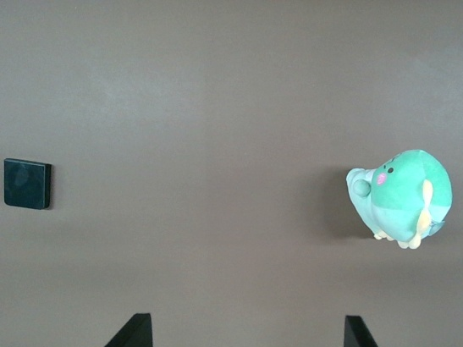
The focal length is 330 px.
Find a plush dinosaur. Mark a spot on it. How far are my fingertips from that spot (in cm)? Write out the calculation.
Where the fingertips would meet: pixel (251, 323), depth ~ 16.4 cm
Plush dinosaur: pixel (401, 198), depth ~ 42.0 cm
Forward = object depth - fingertip depth = 42.0 - 16.4 = 25.6 cm
Right of the fingertips ~ 17.6 cm
Down from the fingertips ~ -6.7 cm
Straight-line distance = sqrt(forward**2 + right**2 + down**2) = sqrt(25.6**2 + 17.6**2 + (-6.7)**2) = 31.8 cm
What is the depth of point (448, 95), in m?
0.563
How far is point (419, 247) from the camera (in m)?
0.609
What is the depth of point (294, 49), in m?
0.552
